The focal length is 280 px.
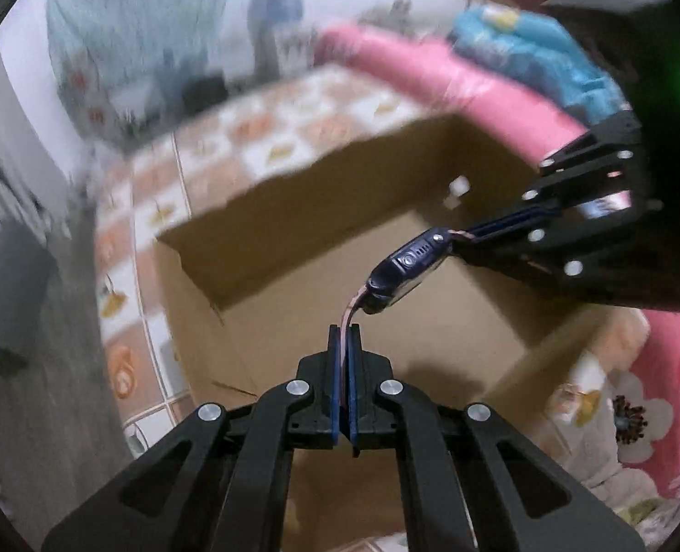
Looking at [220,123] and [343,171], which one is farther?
[220,123]

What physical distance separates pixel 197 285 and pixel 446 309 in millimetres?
225

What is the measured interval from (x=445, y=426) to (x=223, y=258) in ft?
0.692

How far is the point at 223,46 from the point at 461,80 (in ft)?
5.682

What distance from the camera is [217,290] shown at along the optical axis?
0.800ft

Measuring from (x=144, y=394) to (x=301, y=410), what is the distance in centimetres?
23.8

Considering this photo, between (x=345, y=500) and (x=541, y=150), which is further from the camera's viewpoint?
(x=541, y=150)

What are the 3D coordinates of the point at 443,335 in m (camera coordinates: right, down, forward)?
(0.091, 0.053, 0.232)

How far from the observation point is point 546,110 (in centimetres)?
40.2

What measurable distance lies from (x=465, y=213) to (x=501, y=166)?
78 mm

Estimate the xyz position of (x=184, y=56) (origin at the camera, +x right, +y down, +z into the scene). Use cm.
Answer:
(-99.3, -136.9, 115.8)

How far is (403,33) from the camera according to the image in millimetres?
539

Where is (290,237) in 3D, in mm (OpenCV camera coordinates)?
(-45, -35, 250)

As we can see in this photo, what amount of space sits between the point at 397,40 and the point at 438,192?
0.557 metres

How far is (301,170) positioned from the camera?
0.687ft

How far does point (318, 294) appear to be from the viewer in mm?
255

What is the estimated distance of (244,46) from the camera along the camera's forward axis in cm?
134.5

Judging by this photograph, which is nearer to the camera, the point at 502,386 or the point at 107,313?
the point at 502,386

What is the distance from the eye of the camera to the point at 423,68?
441mm

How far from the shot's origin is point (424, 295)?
250 millimetres

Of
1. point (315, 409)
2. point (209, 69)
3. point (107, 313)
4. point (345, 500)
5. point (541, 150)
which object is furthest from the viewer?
point (209, 69)

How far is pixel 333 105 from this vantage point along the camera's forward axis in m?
0.426

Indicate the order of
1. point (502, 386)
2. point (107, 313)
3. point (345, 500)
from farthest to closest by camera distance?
point (107, 313)
point (502, 386)
point (345, 500)
